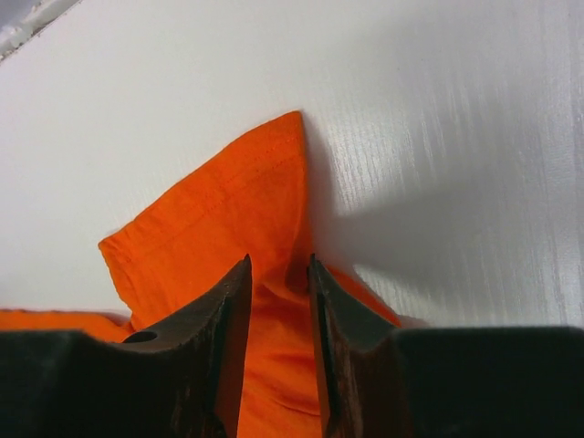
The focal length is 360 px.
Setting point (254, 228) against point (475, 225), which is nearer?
point (475, 225)

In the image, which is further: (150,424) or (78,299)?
(78,299)

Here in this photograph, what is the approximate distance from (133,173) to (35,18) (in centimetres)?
11.3

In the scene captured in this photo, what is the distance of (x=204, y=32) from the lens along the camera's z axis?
0.159m

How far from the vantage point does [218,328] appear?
0.082 m

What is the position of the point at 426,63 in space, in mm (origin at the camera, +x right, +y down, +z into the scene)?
(45, -54, 122)

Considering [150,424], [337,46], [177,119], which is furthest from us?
[177,119]

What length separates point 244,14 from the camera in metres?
0.148

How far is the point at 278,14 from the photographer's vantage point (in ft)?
0.463

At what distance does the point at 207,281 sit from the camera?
190mm

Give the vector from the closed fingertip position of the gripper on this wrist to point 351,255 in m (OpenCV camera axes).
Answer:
(0.031, -0.005, 0.006)

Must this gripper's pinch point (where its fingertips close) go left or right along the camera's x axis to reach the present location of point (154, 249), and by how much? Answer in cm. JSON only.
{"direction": "left", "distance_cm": 7.4}

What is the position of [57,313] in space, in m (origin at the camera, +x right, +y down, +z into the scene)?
(-0.194, 0.076, 0.290)

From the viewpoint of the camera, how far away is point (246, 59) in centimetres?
15.3

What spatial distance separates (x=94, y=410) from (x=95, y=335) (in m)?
0.268

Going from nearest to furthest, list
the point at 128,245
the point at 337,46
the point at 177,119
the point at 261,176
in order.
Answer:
the point at 337,46, the point at 261,176, the point at 177,119, the point at 128,245

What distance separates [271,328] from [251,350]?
22mm

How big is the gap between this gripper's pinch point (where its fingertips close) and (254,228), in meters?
0.027

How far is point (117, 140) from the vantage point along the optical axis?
0.204 metres

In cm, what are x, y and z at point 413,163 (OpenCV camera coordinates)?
(4.4, -2.1, 13.3)

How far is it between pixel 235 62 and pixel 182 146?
5.2 cm

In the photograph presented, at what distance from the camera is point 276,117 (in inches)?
6.05

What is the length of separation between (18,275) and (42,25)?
21.2 centimetres

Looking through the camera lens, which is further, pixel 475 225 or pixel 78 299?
pixel 78 299

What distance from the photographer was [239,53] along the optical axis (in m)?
0.154

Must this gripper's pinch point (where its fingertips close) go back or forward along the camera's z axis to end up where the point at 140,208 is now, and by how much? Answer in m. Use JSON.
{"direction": "forward", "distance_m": 0.061}

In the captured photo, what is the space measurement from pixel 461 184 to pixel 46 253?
0.969ft
